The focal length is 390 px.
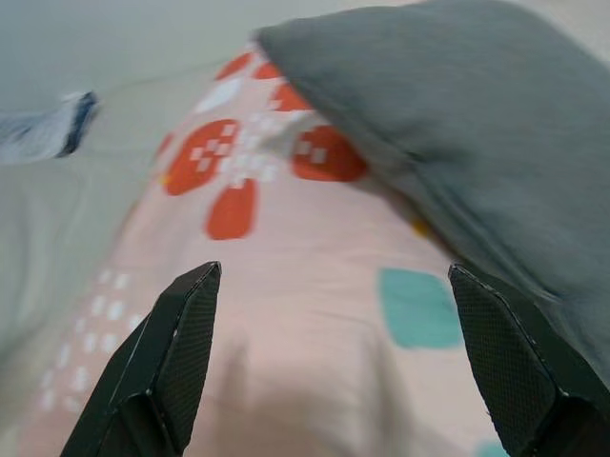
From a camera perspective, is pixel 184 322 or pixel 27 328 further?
pixel 27 328

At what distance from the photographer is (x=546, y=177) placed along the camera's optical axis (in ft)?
0.680

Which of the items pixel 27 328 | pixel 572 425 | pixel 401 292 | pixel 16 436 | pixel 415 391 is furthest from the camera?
pixel 27 328

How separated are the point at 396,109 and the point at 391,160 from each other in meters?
0.030

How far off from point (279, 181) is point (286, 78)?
8.5cm

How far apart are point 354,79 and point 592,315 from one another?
0.178m

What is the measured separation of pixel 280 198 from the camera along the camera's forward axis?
11.33 inches

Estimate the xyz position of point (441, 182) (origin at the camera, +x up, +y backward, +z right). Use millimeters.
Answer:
(24, -220, 77)

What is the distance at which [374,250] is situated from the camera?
0.834 feet

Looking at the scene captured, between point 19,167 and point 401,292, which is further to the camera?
point 19,167

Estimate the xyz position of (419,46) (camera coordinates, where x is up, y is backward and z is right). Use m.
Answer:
(0.109, -0.234, 0.069)

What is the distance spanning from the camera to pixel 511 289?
89 millimetres

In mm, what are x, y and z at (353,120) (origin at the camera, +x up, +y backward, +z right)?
(62, -228, 28)

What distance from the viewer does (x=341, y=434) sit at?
0.692ft

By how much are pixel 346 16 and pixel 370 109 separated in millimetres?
71

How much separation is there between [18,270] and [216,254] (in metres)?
0.482

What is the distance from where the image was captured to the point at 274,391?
22.1 cm

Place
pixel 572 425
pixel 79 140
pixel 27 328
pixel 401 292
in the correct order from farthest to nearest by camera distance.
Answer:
1. pixel 79 140
2. pixel 27 328
3. pixel 401 292
4. pixel 572 425

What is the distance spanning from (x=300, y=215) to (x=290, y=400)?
120mm

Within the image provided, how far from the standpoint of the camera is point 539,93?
0.753 ft

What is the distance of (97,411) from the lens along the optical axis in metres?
0.062

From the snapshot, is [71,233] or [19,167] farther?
[19,167]

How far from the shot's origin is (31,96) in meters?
0.878
